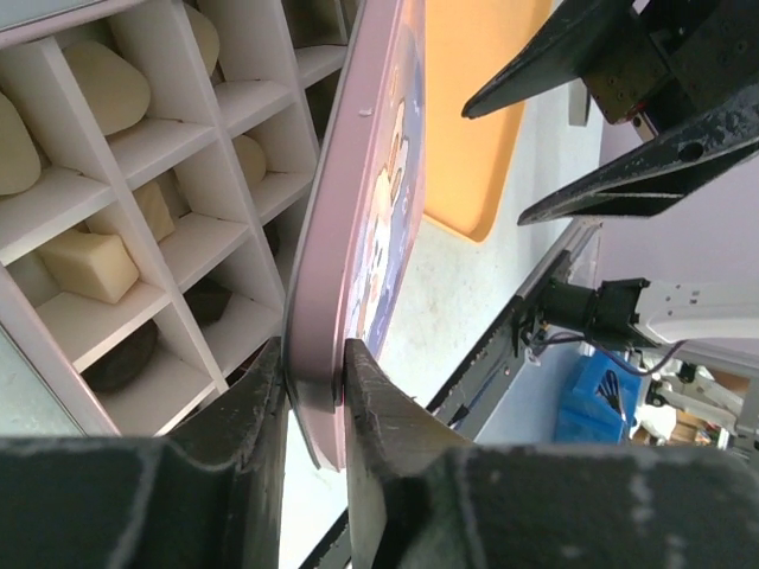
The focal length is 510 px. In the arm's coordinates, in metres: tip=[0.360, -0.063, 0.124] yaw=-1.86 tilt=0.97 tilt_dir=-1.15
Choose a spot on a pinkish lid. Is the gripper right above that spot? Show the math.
Pinkish lid: pixel (367, 202)
Where the gripper would land: (130, 275)
Error right in the image ≈ -0.005 m, ignoring height (the point only appears right of the landing spot because of the viewpoint)
Error up in the image ≈ 0.044 m
Image right, in the arm's axes = (cos(yaw), sin(yaw)) = (cos(-1.86), sin(-1.86)) = (-0.285, -0.958)
Image up, in the arm's axes = (-sin(yaw), cos(yaw)) = (0.958, -0.285)
Move = error right × image right + error up × image up = -0.005 × (-0.285, -0.958) + 0.044 × (0.958, -0.285) = (0.044, -0.008) m
Goal = tip + move = (0.360, -0.063) + (0.044, -0.008) = (0.404, -0.071) m
Distance to move = √(0.044² + (-0.008)²) = 0.045 m
Lined up (within 0.02 m)? 0.045 ≥ 0.02, so no
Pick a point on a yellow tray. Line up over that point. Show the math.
Yellow tray: pixel (478, 30)
Where the gripper would land: (130, 275)
Error right in the image ≈ 0.333 m
Error up in the image ≈ 0.133 m
Image right, in the arm's axes = (cos(yaw), sin(yaw)) = (cos(-1.86), sin(-1.86)) = (-0.285, -0.958)
Image up, in the arm's axes = (-sin(yaw), cos(yaw)) = (0.958, -0.285)
Move = error right × image right + error up × image up = 0.333 × (-0.285, -0.958) + 0.133 × (0.958, -0.285) = (0.033, -0.357) m
Goal = tip + move = (0.360, -0.063) + (0.033, -0.357) = (0.393, -0.420) m
Distance to move = √(0.033² + (-0.357)²) = 0.359 m
Lined up already (within 0.02 m)? 0.359 ≥ 0.02, so no
